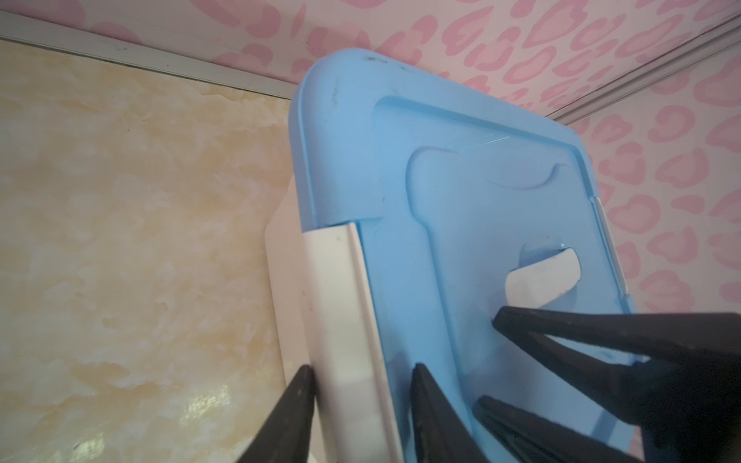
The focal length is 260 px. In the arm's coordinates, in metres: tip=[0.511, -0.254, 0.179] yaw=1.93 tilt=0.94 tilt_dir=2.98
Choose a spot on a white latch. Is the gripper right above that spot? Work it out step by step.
White latch: at (340, 305)
Where the gripper would land: (358, 380)
Gap right in the picture ≈ -0.016 m
Gap up in the picture ≈ 0.024 m
Picture right, in the arm's axes = (cos(yaw), sin(yaw)) = (cos(1.93), sin(1.93)) = (-0.352, 0.936)
Picture up, in the arm's axes = (-sin(yaw), cos(yaw)) = (-0.936, -0.352)
Move = gap right × picture right + gap up × picture up = -0.016 × (-0.352, 0.936) + 0.024 × (-0.936, -0.352) = (-0.017, -0.023) m
Goal = tip + move = (0.511, -0.254) + (-0.017, -0.023) = (0.494, -0.277) m
Distance to move = √((-0.017)² + (-0.023)²) = 0.029 m
Lined up (within 0.02 m)? 0.029 ≥ 0.02, so no
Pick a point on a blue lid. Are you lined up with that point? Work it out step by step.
Blue lid: at (461, 224)
Where the gripper would land: (358, 380)
Gap right in the picture ≈ 0.055 m
Gap up in the picture ≈ 0.063 m
Picture right, in the arm's axes = (cos(yaw), sin(yaw)) = (cos(1.93), sin(1.93)) = (-0.352, 0.936)
Picture up, in the arm's axes = (-sin(yaw), cos(yaw)) = (-0.936, -0.352)
Move = gap right × picture right + gap up × picture up = 0.055 × (-0.352, 0.936) + 0.063 × (-0.936, -0.352) = (-0.078, 0.029) m
Goal = tip + move = (0.511, -0.254) + (-0.078, 0.029) = (0.433, -0.225) m
Distance to move = √((-0.078)² + 0.029²) = 0.083 m
Lined up (within 0.02 m)? 0.083 ≥ 0.02, so no
